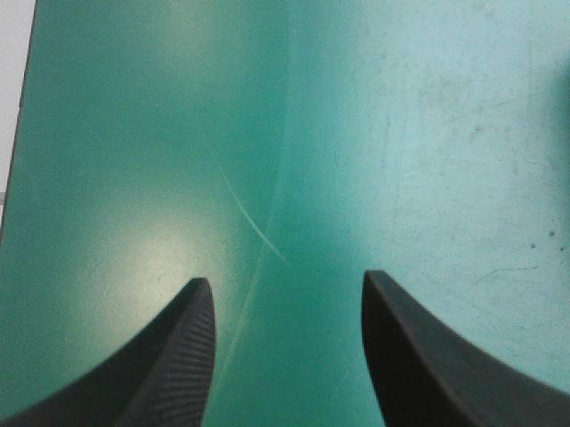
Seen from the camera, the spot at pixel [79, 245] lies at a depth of 31.7 cm.
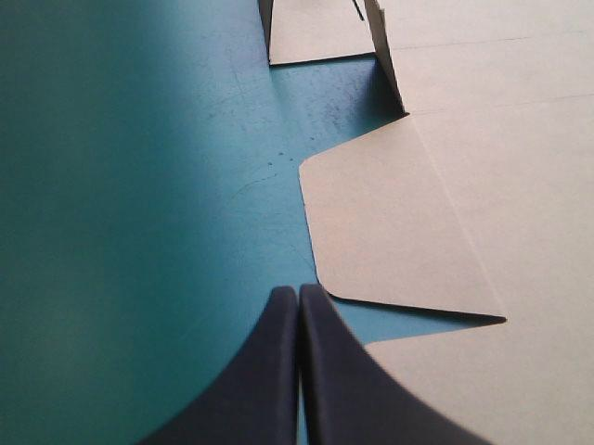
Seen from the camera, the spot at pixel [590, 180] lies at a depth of 32.7 cm.
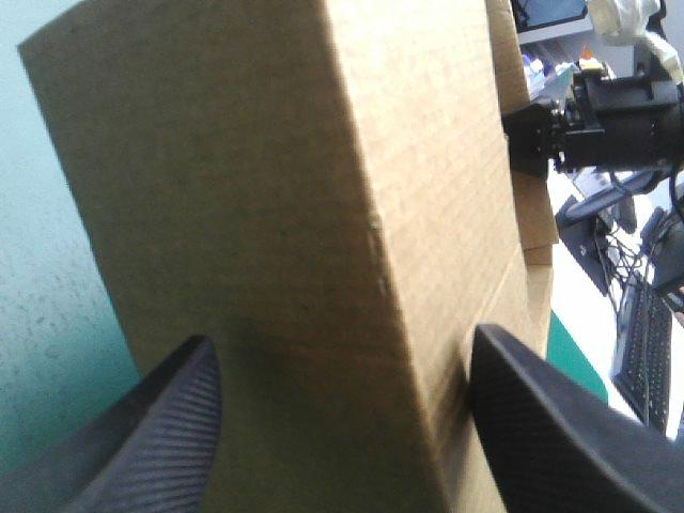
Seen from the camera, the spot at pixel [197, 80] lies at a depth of 10.4 cm.
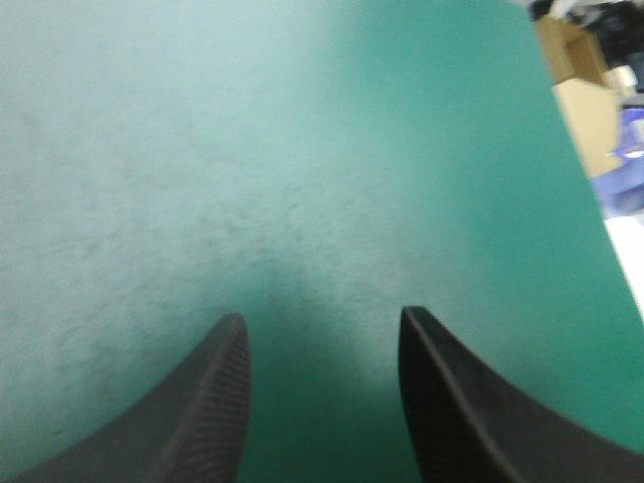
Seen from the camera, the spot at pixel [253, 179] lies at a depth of 37.6 cm.
